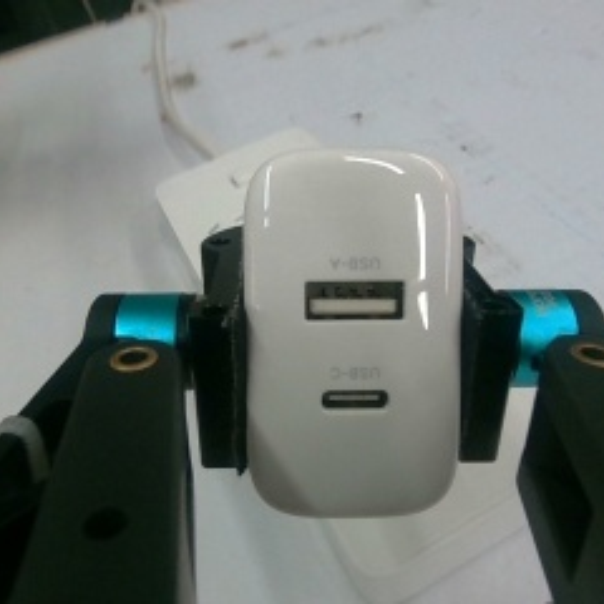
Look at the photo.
**Suppose scene points in front of the lens get negative z values. Which object's z is the maximum of the two, the strip or the charger?**
the charger

**If I put my fingers on the right side of the charger, from the camera's view, are they between the charger and the strip?**
no

**Is the right half of the image free of the strip?**
yes

**Rebuilding this photo as paper cutout layers, should the charger be placed in front of the strip?**
yes

